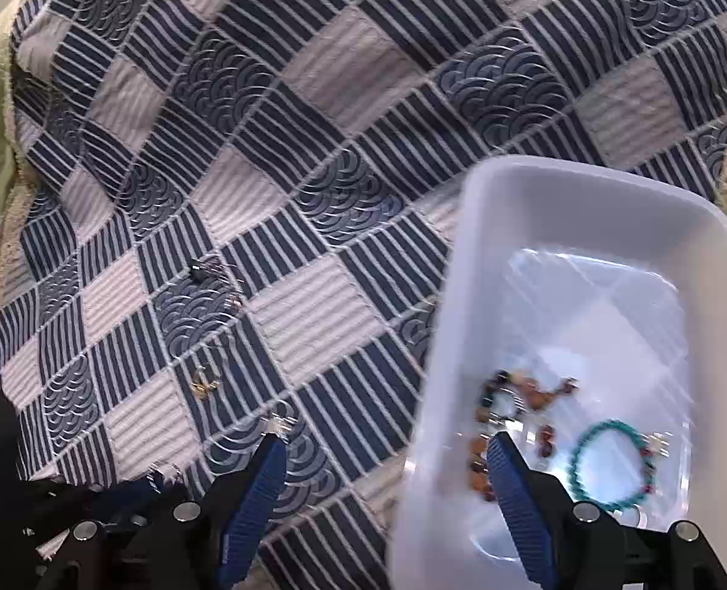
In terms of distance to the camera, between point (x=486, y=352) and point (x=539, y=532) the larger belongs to point (x=486, y=352).
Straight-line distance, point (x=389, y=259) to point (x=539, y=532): 22.8 cm.
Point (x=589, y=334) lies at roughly 22.6 cm from the camera.
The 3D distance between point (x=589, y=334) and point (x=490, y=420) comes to 9.7 cm.
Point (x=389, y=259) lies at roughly 27.8 cm from the camera.
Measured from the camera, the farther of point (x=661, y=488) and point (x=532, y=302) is point (x=532, y=302).
